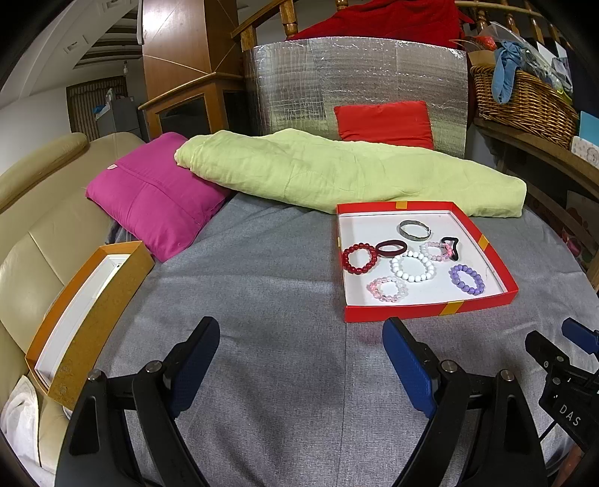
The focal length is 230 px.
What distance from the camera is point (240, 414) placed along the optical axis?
0.190 metres

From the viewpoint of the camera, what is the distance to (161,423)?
40 mm

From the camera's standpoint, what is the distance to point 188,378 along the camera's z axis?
6.7 cm

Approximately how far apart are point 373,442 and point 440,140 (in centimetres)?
112.5

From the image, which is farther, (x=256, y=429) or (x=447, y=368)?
(x=256, y=429)

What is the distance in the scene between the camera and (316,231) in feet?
1.433

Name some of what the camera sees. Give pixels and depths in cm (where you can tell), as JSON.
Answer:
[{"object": "orange box", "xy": [88, 318]}, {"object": "dark red ring", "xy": [391, 248]}, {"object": "wicker basket", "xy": [524, 101]}, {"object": "beige sofa", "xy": [34, 210]}, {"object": "green folded blanket", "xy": [337, 169], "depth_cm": 48.2}, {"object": "red cushion", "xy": [386, 124], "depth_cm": 78.9}]

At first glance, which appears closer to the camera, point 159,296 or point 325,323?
point 325,323

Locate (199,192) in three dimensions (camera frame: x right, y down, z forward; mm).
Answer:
(-238, -154, 496)

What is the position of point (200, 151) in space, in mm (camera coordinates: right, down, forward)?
(-229, -244, 455)

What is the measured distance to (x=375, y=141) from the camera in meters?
0.826

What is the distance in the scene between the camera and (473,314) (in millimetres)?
236

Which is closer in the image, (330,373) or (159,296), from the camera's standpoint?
(330,373)

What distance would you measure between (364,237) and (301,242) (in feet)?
0.371

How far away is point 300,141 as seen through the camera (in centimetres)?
64.8

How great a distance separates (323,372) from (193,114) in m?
1.048

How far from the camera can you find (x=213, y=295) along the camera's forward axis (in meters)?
0.332

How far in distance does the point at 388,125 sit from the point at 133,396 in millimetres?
1035
